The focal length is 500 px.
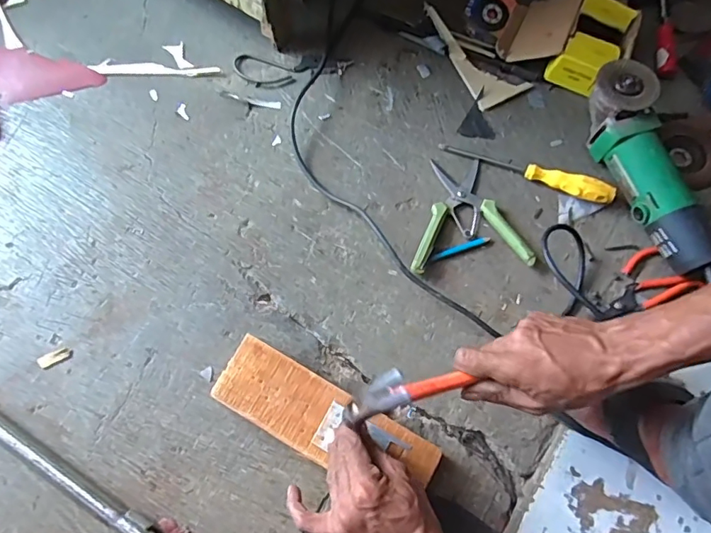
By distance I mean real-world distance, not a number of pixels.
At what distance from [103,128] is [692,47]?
83.0cm

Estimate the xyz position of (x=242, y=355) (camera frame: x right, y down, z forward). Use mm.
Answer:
(-122, 96, 539)

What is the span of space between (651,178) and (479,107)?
0.23m

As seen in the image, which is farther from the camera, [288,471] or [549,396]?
[288,471]

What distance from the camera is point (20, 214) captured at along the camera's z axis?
61.6cm

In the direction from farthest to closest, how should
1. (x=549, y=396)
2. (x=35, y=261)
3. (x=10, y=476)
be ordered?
(x=35, y=261)
(x=10, y=476)
(x=549, y=396)

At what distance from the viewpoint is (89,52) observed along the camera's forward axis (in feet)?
2.28

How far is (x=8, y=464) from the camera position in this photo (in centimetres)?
52.2

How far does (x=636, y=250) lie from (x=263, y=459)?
1.666ft

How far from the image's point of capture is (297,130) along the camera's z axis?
0.67 meters

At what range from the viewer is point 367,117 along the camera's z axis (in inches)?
26.90

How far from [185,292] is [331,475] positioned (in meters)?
0.27

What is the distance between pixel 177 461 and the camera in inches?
21.05

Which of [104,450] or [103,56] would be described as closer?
[104,450]

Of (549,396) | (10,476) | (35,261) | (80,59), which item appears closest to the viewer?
(549,396)

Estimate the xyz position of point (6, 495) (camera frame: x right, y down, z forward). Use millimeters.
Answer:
(-367, 240, 513)

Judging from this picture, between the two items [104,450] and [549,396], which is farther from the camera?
[104,450]

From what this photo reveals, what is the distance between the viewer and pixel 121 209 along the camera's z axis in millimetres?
622

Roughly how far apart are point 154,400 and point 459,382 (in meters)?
0.34

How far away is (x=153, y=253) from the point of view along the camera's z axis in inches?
23.81

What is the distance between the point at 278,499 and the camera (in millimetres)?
528

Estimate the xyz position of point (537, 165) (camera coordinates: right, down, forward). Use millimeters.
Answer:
(230, -128, 651)

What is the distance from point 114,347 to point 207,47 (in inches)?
16.94
